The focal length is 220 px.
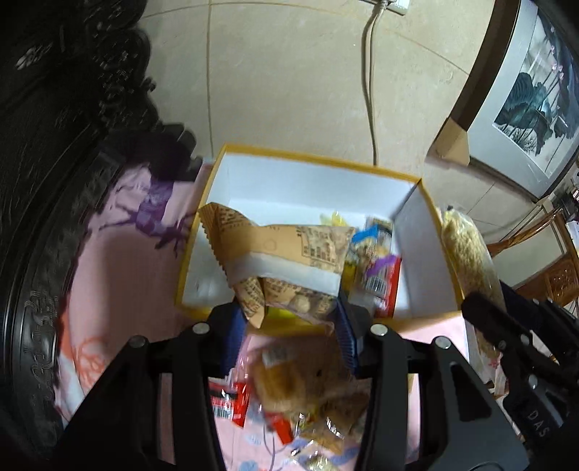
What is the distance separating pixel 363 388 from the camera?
21.6 cm

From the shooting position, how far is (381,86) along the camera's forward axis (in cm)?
30.7

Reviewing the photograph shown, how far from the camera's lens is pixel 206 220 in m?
0.103

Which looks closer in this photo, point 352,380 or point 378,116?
point 352,380

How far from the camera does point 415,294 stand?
30.7 cm

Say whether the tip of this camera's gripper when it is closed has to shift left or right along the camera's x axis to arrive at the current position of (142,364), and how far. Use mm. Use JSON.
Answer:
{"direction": "left", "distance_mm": 48}

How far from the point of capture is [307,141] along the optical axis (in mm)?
421

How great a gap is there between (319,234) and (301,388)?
202mm

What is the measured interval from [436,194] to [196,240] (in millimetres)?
608

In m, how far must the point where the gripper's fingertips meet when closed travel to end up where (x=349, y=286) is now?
0.179

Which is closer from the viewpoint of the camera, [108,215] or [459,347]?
[459,347]

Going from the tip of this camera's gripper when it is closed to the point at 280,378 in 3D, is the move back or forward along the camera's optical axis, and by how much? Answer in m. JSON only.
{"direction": "forward", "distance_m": 0.077}

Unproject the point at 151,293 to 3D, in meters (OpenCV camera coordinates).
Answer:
(-0.200, 0.091, 0.270)

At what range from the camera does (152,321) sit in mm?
248

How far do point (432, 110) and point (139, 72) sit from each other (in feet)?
1.704

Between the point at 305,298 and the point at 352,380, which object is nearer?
the point at 305,298

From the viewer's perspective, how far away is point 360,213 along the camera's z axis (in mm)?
400

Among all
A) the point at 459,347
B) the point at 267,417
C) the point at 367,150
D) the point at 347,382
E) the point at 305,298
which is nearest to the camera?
the point at 305,298

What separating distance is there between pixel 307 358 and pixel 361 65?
0.449 metres

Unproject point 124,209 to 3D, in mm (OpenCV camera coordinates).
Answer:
(-310, -41, 335)

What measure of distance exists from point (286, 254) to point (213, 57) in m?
0.368

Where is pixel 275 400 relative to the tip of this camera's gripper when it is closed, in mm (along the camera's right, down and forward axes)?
(-14, 148, 58)

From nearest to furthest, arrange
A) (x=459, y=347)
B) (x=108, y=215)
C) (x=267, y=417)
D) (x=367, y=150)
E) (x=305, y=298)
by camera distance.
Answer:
1. (x=305, y=298)
2. (x=267, y=417)
3. (x=459, y=347)
4. (x=108, y=215)
5. (x=367, y=150)

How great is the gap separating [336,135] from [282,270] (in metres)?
0.391

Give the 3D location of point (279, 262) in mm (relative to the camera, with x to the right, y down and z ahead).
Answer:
(-4, 13, 87)

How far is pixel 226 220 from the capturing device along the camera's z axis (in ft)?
0.317

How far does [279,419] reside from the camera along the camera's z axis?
18.6 cm
